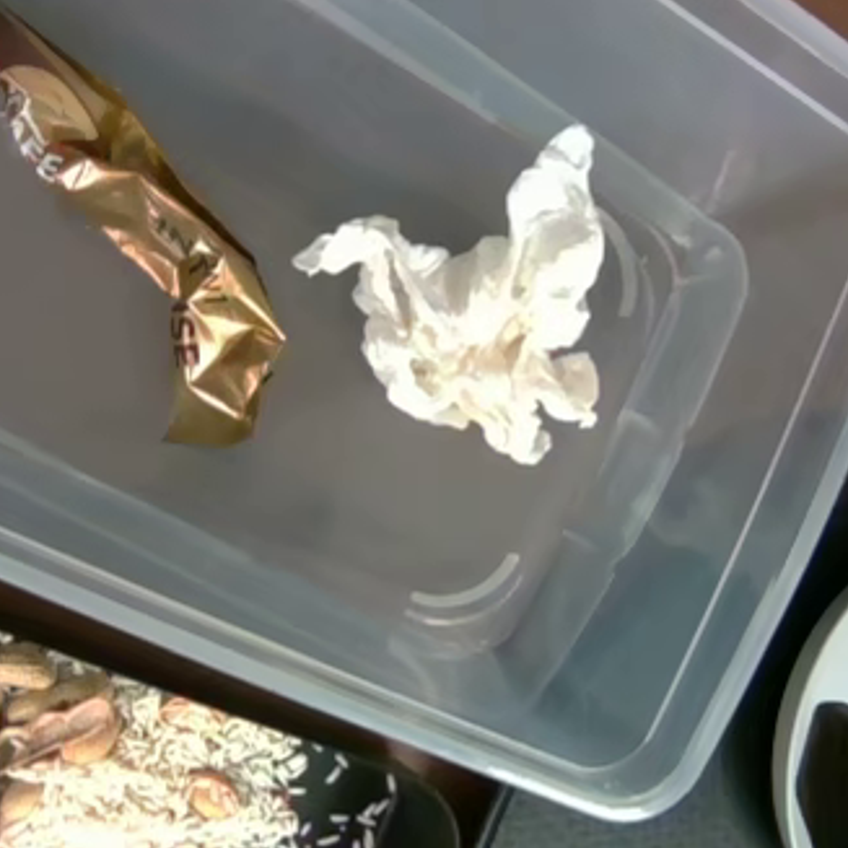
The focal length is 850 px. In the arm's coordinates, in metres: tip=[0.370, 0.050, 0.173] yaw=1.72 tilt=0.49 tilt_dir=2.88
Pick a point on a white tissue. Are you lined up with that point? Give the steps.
White tissue: at (475, 312)
Going straight down, the gripper lands at: (275, 554)
Error right in the picture ≈ 0.053 m
Error up in the picture ≈ 0.074 m
Picture right, in the arm's axes = (cos(yaw), sin(yaw)) = (cos(1.72), sin(1.72)) = (-0.149, 0.989)
Picture up, in the arm's axes = (-sin(yaw), cos(yaw)) = (-0.989, -0.149)
Move = error right × picture right + error up × picture up = 0.053 × (-0.149, 0.989) + 0.074 × (-0.989, -0.149) = (-0.081, 0.041) m
New position = tip + move = (0.370, 0.050) + (-0.081, 0.041) = (0.289, 0.091) m
Length of the move = √((-0.081)² + 0.041²) = 0.091 m
Lined up (within 0.02 m)? 0.091 ≥ 0.02, so no
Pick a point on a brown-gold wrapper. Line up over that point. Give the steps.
Brown-gold wrapper: at (89, 146)
Going straight down, the gripper lands at: (275, 554)
Error right in the picture ≈ -0.054 m
Error up in the picture ≈ 0.116 m
Picture right, in the arm's axes = (cos(yaw), sin(yaw)) = (cos(1.72), sin(1.72)) = (-0.149, 0.989)
Picture up, in the arm's axes = (-sin(yaw), cos(yaw)) = (-0.989, -0.149)
Move = error right × picture right + error up × picture up = -0.054 × (-0.149, 0.989) + 0.116 × (-0.989, -0.149) = (-0.107, -0.071) m
New position = tip + move = (0.370, 0.050) + (-0.107, -0.071) = (0.263, -0.021) m
Length of the move = √((-0.107)² + (-0.071)²) = 0.128 m
Lined up before the move (within 0.02 m)? 0.128 ≥ 0.02, so no
